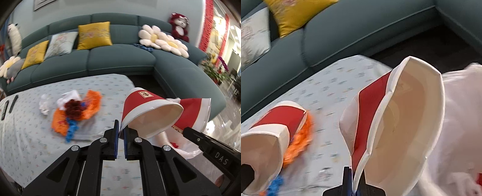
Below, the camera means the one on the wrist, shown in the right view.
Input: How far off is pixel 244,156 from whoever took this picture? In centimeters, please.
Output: About 12.2 centimeters.
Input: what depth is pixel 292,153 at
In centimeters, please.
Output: About 34.1 centimeters.
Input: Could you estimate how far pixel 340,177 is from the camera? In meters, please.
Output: About 0.298 meters.
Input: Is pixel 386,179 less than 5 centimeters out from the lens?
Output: No.
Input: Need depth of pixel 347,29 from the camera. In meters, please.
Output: About 0.839 meters.
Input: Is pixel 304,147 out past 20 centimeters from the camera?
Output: Yes.
